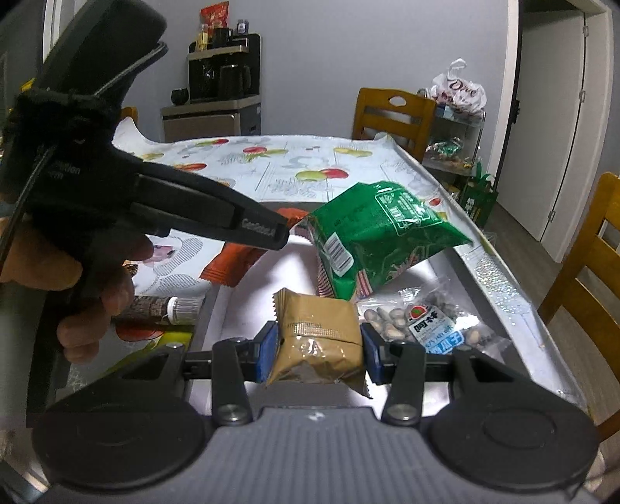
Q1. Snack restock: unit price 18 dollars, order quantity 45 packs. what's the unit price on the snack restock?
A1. The unit price is 18 dollars.

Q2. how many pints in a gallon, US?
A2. 8 pints

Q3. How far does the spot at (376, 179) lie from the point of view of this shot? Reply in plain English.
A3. Depth: 47.3 cm.

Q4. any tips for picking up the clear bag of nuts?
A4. Grip gently, the contents can shift.

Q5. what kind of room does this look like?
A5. It looks like a dining area, with wooden chairs around a table and a coffee maker in the background.

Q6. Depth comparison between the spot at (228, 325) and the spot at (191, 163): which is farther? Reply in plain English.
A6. The spot at (191, 163) is deeper.

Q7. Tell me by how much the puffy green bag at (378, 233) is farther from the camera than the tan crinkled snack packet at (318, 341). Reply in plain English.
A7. The puffy green bag at (378, 233) is farther by 8.1 cm.

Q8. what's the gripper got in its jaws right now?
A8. It has a shiny gold-brown packet between its blue fingertips.

